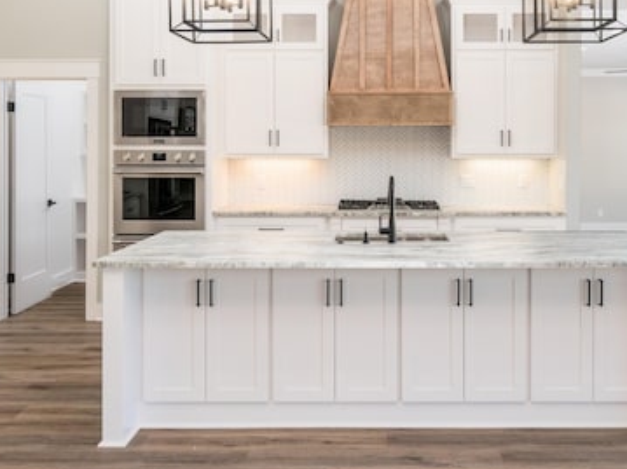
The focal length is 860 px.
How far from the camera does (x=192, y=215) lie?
700cm

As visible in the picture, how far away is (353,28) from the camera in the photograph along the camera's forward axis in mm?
6736

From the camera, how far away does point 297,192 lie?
7494 millimetres

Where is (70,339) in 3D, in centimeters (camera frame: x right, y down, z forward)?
(-175, 76, 641)

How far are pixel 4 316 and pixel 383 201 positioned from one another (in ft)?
10.7

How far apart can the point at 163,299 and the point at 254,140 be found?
10.3 ft

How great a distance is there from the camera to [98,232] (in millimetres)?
7193

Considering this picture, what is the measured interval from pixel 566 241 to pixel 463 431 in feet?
3.77

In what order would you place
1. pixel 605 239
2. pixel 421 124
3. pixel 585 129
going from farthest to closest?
pixel 585 129
pixel 421 124
pixel 605 239

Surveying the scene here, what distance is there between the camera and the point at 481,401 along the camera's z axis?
4056 millimetres

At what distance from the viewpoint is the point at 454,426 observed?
4095mm

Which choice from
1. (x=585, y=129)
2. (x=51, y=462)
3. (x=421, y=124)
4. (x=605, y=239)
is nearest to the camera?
(x=51, y=462)

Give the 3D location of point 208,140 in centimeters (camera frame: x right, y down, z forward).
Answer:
(-83, -75, 700)

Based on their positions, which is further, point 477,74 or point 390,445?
point 477,74

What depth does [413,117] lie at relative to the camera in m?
6.72

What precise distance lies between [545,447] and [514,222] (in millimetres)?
3213

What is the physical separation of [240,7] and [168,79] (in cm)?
333

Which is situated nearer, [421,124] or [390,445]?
[390,445]

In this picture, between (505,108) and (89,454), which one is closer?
(89,454)

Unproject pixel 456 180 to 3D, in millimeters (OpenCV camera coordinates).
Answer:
(1233, -466, 7329)

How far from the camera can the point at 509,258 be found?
3784 millimetres

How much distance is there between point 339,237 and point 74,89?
504 cm

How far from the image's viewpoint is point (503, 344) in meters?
4.04
